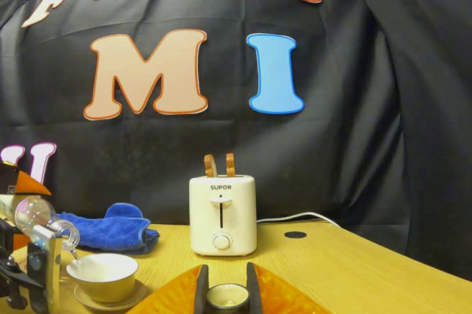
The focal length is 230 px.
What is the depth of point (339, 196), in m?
0.636
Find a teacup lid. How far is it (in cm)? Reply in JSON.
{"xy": [228, 296], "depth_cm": 11.2}
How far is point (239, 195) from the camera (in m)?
0.404
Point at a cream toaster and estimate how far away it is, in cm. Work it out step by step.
Pixel: (223, 215)
Edge pixels: (188, 207), (255, 204)
Size in pixels = √((255 − 188)² + (207 − 204)²) = 67 px
Actual size ≈ 12.6 cm
Distance = focal length × actual size ÷ size in pixels = 230 × 12.6 ÷ 67 = 43.3 cm
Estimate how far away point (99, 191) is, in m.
0.633
